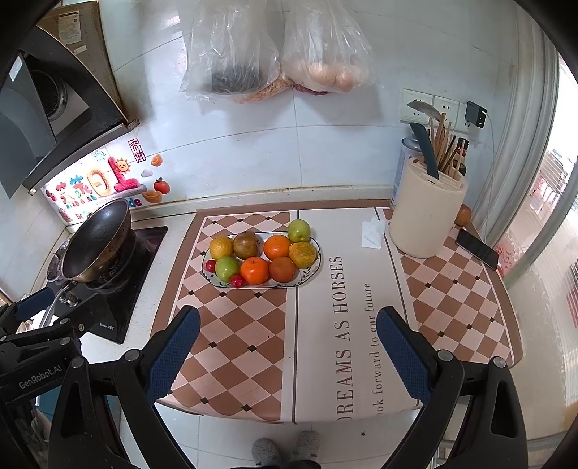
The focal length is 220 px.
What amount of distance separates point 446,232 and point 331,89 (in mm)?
386

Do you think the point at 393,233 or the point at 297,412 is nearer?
the point at 297,412

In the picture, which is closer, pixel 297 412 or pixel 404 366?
pixel 404 366

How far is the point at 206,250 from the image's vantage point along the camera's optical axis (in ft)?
1.856

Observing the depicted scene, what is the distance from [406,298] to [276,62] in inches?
21.51

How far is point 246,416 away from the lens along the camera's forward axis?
301mm

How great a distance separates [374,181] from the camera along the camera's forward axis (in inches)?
23.48

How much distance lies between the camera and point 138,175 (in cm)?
57.7

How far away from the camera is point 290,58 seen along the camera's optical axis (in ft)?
1.012

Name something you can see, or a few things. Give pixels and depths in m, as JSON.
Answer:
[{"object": "phone", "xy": [477, 249], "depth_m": 0.452}, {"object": "patterned oval plate", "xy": [315, 268], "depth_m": 0.463}, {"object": "folded tissue", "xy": [372, 234], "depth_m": 0.511}, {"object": "cream utensil holder", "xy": [426, 213], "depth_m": 0.387}]

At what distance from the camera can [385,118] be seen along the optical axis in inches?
17.52

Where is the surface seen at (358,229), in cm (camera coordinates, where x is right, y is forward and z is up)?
(18.5, 55.9, 4.2)

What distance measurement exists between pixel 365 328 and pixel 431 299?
0.171m

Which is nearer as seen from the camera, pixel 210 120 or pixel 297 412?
pixel 297 412

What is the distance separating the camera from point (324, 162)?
561 mm

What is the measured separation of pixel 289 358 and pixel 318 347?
0.058 metres

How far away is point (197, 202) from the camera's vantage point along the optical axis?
660 millimetres

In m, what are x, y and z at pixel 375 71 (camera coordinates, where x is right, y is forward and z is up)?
(0.166, 0.302, 0.330)
